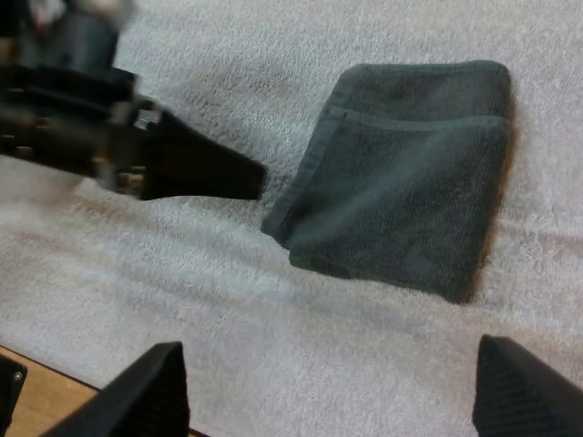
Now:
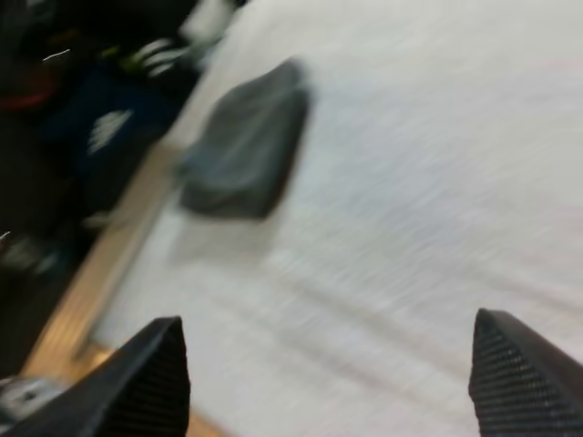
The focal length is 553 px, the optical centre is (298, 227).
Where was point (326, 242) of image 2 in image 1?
hidden
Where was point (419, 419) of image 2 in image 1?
[264, 307]
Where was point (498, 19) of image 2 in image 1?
out of view
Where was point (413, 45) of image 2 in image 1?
out of view
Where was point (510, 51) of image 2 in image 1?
out of view
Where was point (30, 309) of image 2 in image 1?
out of view
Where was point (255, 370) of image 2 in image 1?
[99, 288]
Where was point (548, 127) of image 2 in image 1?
[368, 13]
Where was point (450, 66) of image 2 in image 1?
out of view
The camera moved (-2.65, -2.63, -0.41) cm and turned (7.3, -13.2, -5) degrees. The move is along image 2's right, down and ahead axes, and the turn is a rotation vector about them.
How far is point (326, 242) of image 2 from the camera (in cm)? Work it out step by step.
Match in image 1: hidden, so can't triangulate
Depth by eye ≈ 53.0 cm
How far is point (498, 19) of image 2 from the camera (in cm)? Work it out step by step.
Match in image 1: out of view, so can't triangulate
Depth by eye ≈ 50.6 cm
